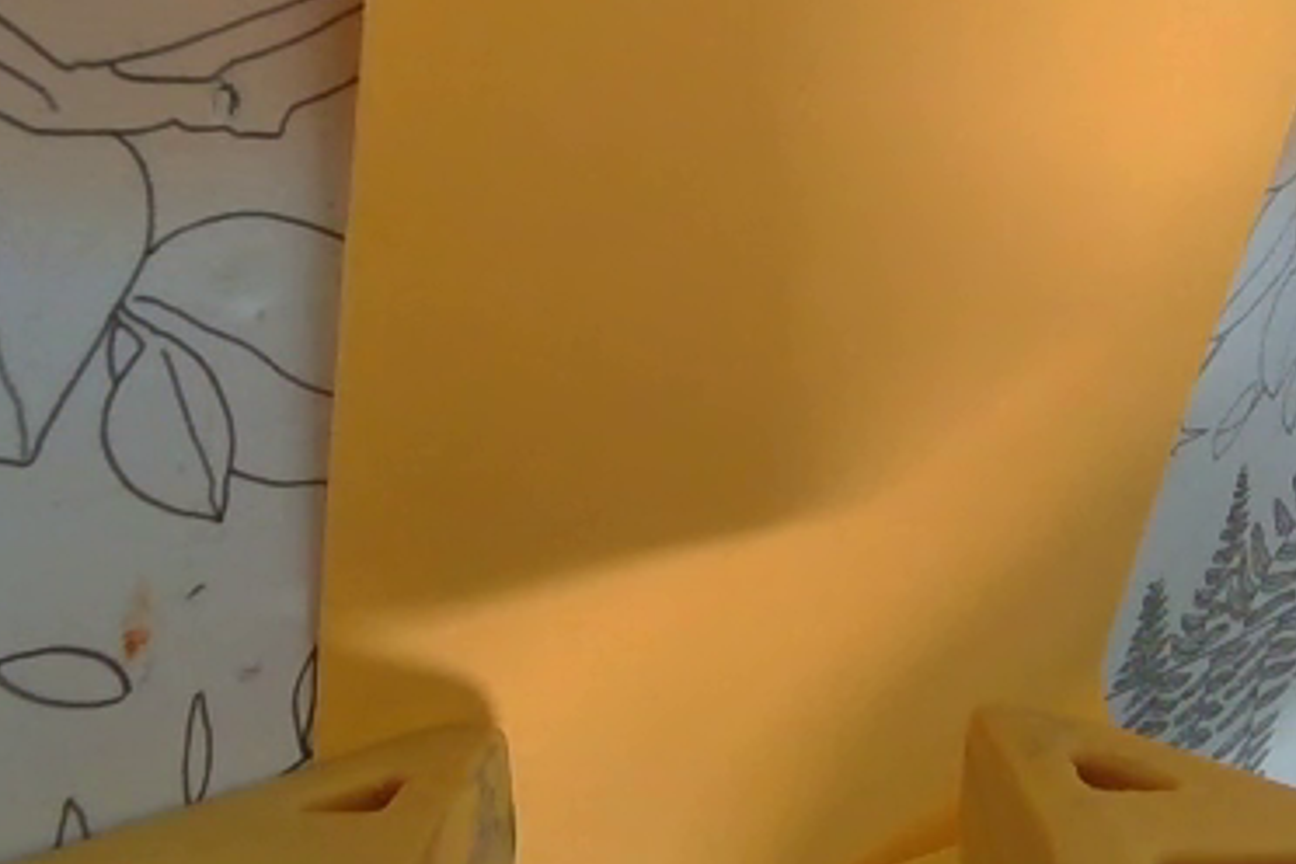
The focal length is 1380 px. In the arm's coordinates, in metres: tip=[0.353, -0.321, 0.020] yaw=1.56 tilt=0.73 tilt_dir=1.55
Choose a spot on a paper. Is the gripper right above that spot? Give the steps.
Paper: pixel (789, 270)
Going straight down, the gripper lands at: (639, 703)
Offset right in the picture: about 0.014 m
Offset up in the picture: about 0.031 m
Picture right, in the arm's axes = (cos(yaw), sin(yaw)) = (cos(1.56), sin(1.56)) = (0.011, 1.000)
Picture up, in the arm's axes = (-sin(yaw), cos(yaw)) = (-1.000, 0.011)
Move = offset right * picture right + offset up * picture up = 0.014 * (0.011, 1.000) + 0.031 * (-1.000, 0.011) = (-0.031, 0.014) m
Target = tip + move = (0.353, -0.321) + (-0.031, 0.014) = (0.322, -0.307) m
Distance to move = sqrt((-0.031)^2 + 0.014^2) = 0.034 m
Lined up (within 0.02 m)? 0.034 >= 0.02, so no
